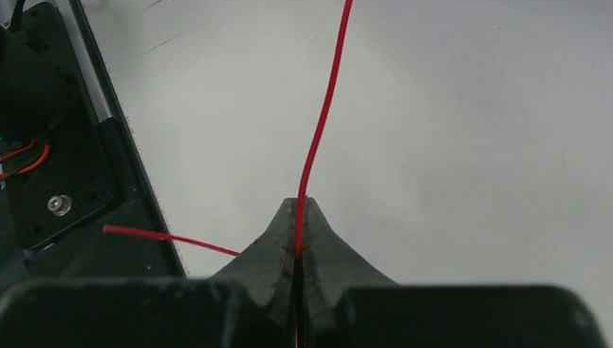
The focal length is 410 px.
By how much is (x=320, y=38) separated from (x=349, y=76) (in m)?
0.037

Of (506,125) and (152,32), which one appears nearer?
(506,125)

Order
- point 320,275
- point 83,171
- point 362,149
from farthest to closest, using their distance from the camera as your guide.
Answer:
point 83,171
point 362,149
point 320,275

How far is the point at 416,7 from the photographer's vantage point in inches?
10.40

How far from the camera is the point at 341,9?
27.4 centimetres

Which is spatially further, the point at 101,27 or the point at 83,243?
the point at 101,27

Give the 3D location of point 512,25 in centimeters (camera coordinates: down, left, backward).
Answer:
(-9.3, -12.8, -24.8)

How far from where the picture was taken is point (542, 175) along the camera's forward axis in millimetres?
216

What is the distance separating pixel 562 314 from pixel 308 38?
0.262 m

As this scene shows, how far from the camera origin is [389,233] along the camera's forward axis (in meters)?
0.220

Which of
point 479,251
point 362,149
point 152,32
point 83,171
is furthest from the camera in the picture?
point 152,32

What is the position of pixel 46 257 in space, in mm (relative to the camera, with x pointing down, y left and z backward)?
(51, 163, -250)

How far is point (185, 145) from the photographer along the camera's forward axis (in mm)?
261

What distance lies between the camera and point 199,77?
276 millimetres

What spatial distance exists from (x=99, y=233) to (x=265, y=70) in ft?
0.484

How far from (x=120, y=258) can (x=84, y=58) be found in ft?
0.528

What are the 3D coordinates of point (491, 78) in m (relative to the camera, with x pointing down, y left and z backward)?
(-0.057, -0.109, -0.238)

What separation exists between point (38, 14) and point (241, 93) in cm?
19.6

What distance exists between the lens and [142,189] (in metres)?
0.259

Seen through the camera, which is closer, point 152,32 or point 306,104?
point 306,104

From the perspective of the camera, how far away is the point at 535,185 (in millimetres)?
215

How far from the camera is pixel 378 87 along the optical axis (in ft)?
0.819

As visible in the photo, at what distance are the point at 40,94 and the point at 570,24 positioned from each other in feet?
1.096
